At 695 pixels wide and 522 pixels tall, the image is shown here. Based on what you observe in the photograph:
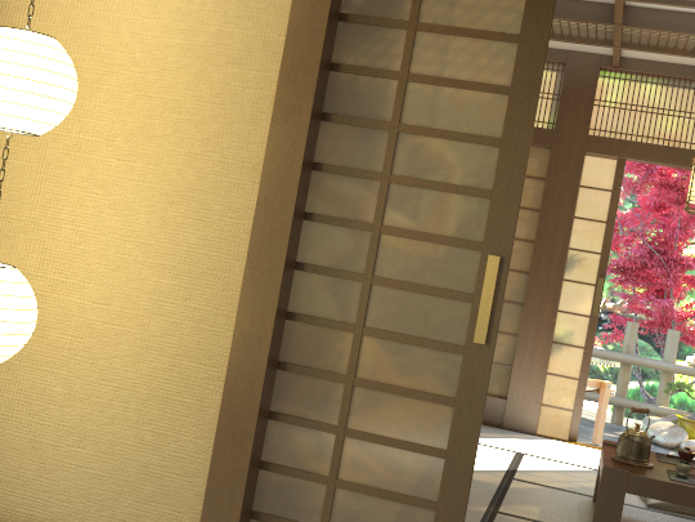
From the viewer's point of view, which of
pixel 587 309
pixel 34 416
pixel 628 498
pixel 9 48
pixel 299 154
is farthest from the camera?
pixel 587 309

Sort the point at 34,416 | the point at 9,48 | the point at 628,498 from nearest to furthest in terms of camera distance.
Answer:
the point at 9,48
the point at 34,416
the point at 628,498

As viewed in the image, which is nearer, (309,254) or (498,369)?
(309,254)

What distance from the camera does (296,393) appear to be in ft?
13.4

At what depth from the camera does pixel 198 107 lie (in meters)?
4.03

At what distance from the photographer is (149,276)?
13.3ft

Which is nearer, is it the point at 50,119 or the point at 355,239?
the point at 50,119

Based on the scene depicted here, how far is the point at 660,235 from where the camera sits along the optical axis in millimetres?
11914

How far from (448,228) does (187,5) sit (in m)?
1.23

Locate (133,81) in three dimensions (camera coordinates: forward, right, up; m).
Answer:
(4.09, -0.78, 0.65)

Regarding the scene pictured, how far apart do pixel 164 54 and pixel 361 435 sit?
152 centimetres

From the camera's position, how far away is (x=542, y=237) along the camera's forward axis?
896 cm

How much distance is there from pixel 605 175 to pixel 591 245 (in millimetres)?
558

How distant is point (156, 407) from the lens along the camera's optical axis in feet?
13.3

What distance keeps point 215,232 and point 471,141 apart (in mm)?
948

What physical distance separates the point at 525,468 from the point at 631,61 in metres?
3.36

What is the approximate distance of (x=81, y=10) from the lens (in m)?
4.14

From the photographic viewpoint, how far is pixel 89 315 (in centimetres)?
411

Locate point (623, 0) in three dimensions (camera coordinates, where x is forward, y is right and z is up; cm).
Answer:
(671, 161, 152)

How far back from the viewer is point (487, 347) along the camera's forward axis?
3.92m

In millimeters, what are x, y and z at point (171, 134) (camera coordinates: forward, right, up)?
(4052, -630, 452)

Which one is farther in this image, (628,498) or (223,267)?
(628,498)

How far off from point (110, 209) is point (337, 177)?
0.83 metres
